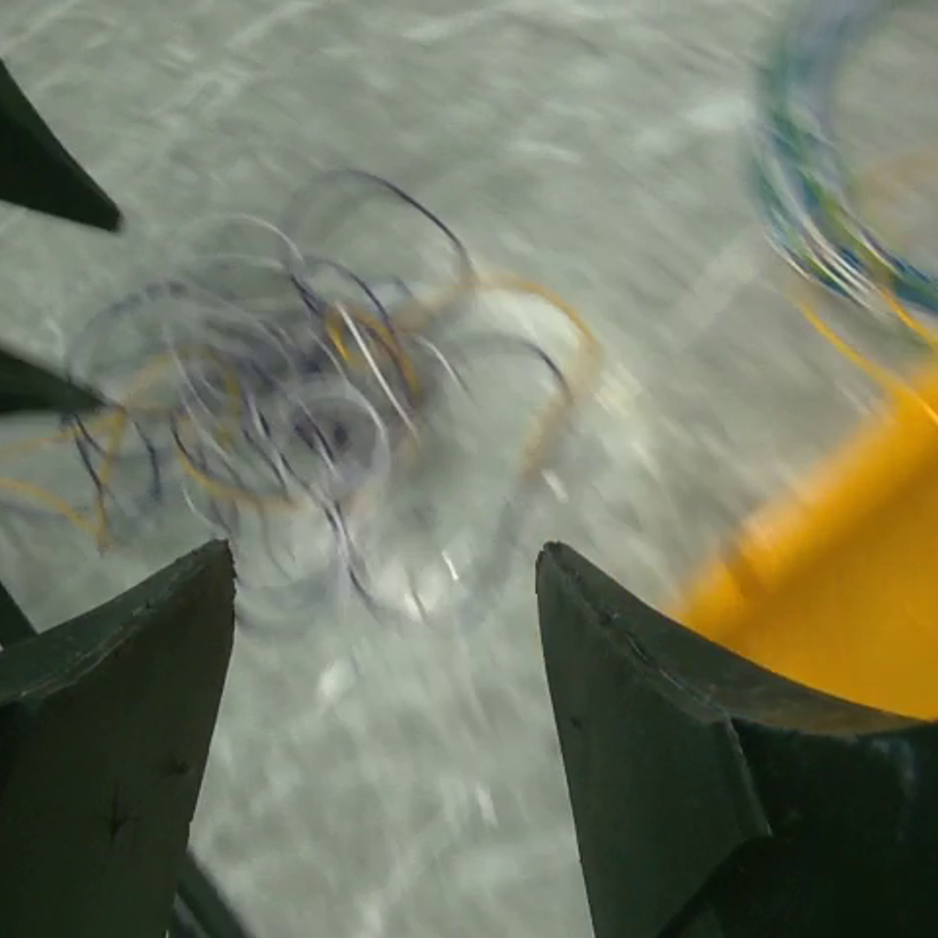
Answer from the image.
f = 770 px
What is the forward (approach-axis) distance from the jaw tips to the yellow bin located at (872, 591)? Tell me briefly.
Approximately 7.0 centimetres.
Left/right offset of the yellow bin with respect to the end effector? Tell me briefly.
Maybe 18.1 centimetres to the right.
